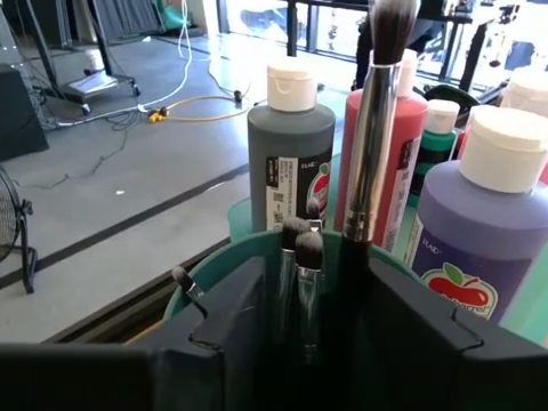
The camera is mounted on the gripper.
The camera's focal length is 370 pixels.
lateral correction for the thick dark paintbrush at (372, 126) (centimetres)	right 1.1
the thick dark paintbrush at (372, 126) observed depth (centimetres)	8.3
